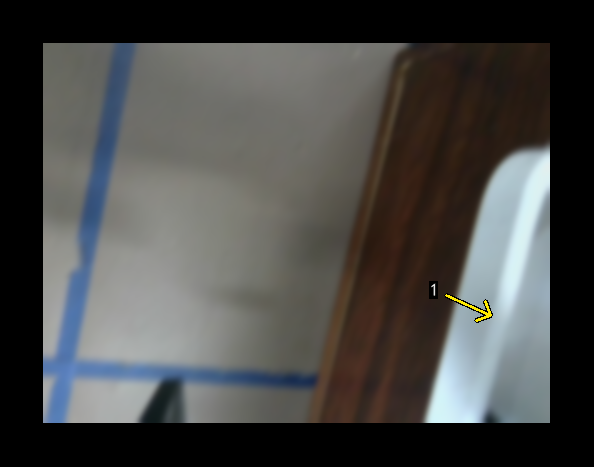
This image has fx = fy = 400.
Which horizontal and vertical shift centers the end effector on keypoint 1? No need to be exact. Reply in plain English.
57 millimeters right and 37 millimeters up to line up with keypoint 1.

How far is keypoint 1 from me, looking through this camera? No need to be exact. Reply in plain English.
The camera is 128 millimeters from keypoint 1.

